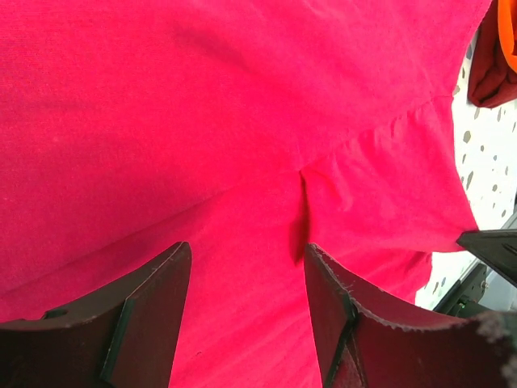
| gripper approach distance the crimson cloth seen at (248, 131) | 6.8 centimetres |
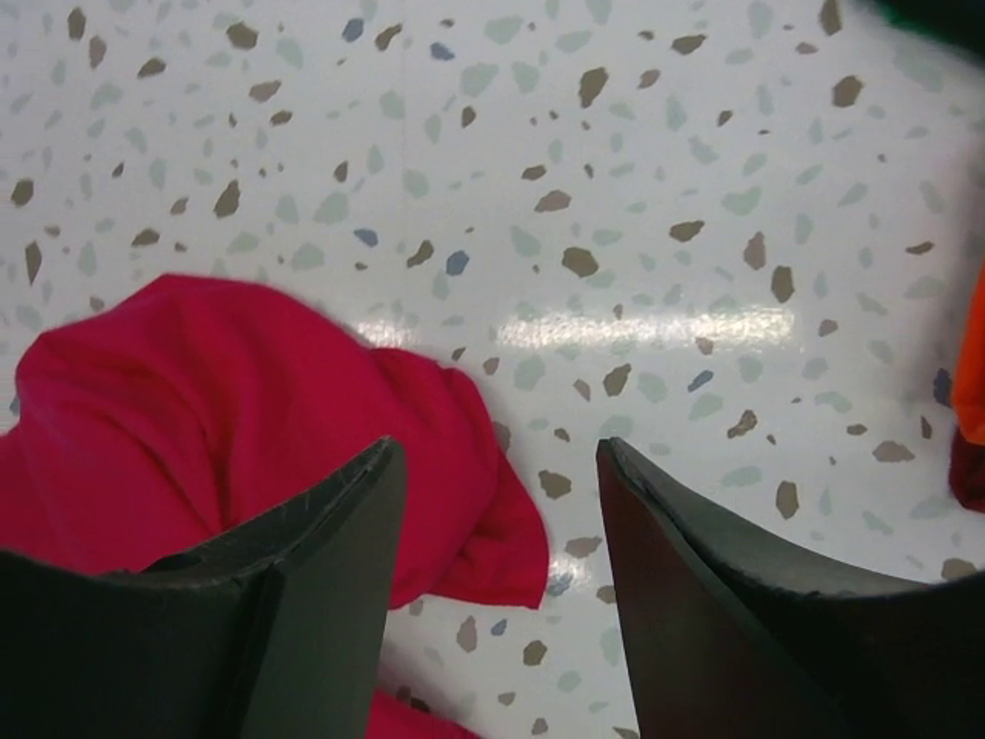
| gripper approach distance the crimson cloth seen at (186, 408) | 10.7 centimetres |
